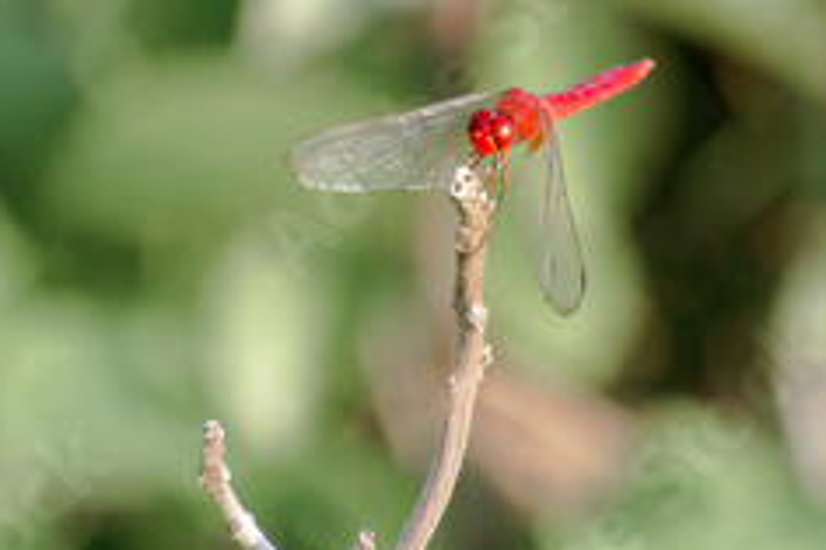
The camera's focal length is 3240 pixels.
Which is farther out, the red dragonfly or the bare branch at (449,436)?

The more distant is the red dragonfly.

